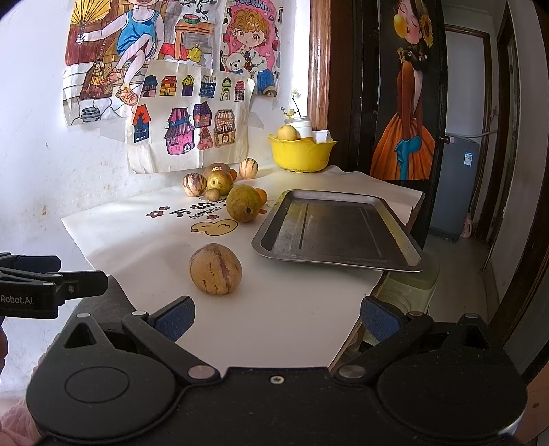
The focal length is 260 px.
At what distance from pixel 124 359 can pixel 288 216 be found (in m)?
0.371

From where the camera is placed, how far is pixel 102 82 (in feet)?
1.111

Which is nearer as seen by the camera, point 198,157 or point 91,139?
point 91,139

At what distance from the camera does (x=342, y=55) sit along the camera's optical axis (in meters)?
0.738

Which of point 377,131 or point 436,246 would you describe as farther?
point 436,246

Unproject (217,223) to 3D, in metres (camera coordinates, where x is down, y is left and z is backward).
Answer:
(-0.021, 0.091, -0.381)

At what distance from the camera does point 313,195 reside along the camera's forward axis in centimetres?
51.1

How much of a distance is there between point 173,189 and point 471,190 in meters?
2.083

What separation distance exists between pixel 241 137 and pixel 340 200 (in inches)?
14.30

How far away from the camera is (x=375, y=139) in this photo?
3.319ft

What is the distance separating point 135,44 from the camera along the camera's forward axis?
1.148 feet

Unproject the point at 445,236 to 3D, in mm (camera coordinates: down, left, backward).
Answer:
(1, -1396, -1816)

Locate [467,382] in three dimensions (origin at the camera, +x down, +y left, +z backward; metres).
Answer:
(0.036, -0.046, -0.042)

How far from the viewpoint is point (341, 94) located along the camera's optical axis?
808 millimetres

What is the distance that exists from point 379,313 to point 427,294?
29.94 inches

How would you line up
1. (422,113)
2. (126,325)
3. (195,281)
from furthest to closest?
(422,113)
(195,281)
(126,325)

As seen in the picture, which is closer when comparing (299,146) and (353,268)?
(353,268)

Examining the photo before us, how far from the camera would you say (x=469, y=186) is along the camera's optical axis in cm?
158.2

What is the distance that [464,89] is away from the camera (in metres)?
1.611

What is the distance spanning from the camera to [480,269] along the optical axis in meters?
1.424

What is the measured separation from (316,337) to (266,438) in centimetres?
16.2

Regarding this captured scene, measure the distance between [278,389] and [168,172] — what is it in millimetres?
587

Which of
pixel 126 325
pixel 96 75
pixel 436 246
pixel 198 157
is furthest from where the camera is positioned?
pixel 436 246
